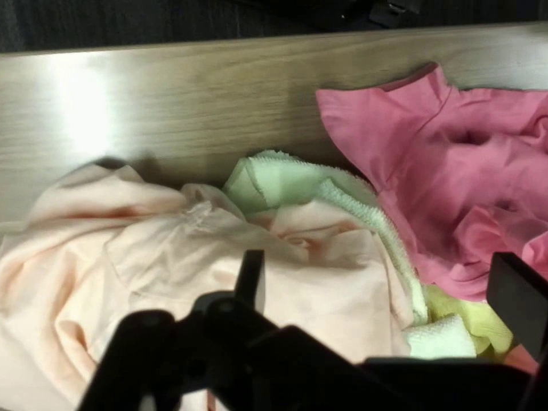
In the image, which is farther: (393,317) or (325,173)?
(325,173)

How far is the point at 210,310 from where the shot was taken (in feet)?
0.37

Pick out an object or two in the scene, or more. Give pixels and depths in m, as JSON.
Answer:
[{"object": "pink shirt", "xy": [480, 177], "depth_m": 0.277}, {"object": "peach cloth", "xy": [171, 251], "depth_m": 0.223}, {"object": "yellow cloth", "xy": [483, 319], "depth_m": 0.309}, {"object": "green towel", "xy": [285, 180], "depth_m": 0.275}]

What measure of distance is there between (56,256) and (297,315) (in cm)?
14.3

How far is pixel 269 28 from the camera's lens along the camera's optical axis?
98.4cm

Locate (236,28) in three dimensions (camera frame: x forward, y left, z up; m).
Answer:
(0.978, 0.086, 0.411)

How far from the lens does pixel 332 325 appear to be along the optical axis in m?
0.22

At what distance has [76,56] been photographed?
277mm

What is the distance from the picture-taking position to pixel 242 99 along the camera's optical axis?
29.2 centimetres

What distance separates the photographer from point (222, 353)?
0.11 metres

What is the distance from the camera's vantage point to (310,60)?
11.33 inches

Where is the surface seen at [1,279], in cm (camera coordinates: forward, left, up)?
(25.2, 15.7, -4.3)

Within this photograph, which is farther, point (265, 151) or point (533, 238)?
point (265, 151)

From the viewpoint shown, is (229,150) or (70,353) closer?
(70,353)

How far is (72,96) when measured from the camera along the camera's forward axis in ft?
0.93

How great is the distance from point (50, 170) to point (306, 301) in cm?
20.1

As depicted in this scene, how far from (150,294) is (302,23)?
2.966 ft

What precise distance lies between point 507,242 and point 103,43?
3.178 feet
